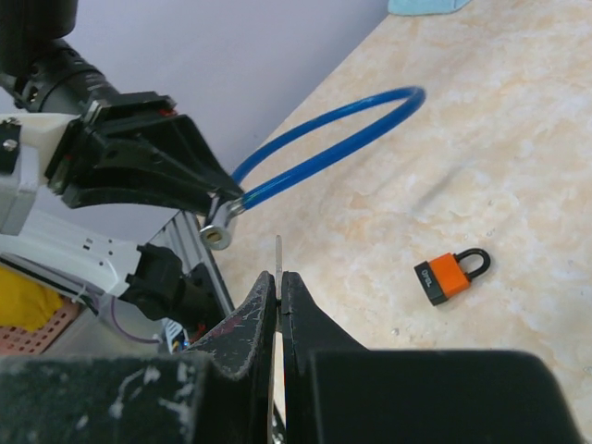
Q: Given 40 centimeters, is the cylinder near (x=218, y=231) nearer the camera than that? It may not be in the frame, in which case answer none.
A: Yes.
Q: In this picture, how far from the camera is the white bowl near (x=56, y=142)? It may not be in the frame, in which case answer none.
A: none
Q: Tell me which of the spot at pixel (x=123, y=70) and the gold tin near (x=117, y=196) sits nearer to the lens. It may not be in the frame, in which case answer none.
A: none
